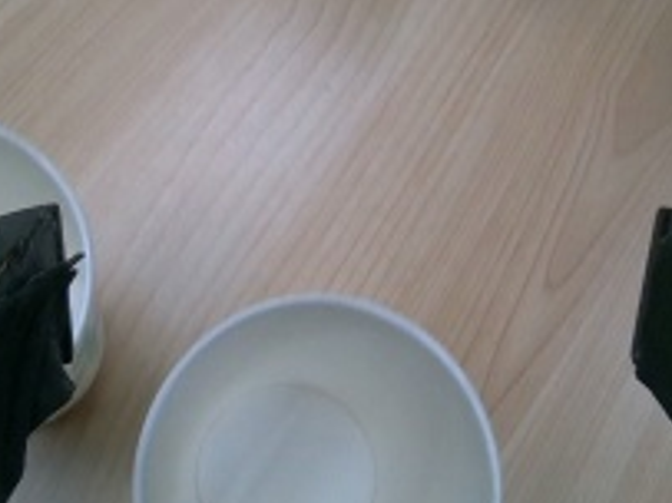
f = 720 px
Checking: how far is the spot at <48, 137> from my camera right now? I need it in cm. 23.5 cm.
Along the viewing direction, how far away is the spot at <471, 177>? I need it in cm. 25.2 cm.
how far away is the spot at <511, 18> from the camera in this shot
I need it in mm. 273 mm.
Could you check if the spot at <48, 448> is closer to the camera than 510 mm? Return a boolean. True
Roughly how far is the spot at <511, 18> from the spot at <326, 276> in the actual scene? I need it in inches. 4.9 in.
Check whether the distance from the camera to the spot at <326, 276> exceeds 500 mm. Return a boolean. False
